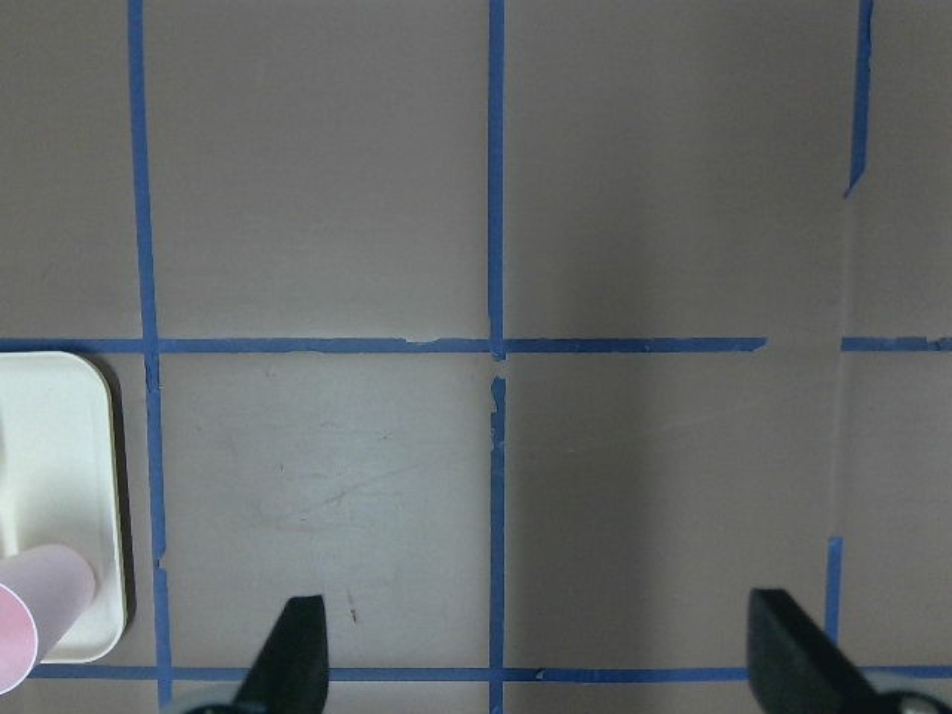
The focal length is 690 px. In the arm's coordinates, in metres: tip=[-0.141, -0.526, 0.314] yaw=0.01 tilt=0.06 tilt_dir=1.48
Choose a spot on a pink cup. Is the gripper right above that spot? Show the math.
Pink cup: pixel (37, 612)
Spot straight below the gripper: (499, 417)
Error right in the image ≈ -0.282 m
Error up in the image ≈ -0.104 m
Image right, in the arm's axes = (cos(yaw), sin(yaw)) = (cos(0.01), sin(0.01)) = (1.000, 0.010)
Image up, in the arm's axes = (-sin(yaw), cos(yaw)) = (-0.010, 1.000)
Move = error right * image right + error up * image up = -0.282 * (1.000, 0.010) + (-0.104) * (-0.010, 1.000) = (-0.281, -0.107) m
Target = tip + move = (-0.141, -0.526) + (-0.281, -0.107) = (-0.422, -0.633) m
Distance to move = sqrt((-0.281)^2 + (-0.107)^2) = 0.301 m
Lined up (within 0.02 m)? 0.301 >= 0.02, so no
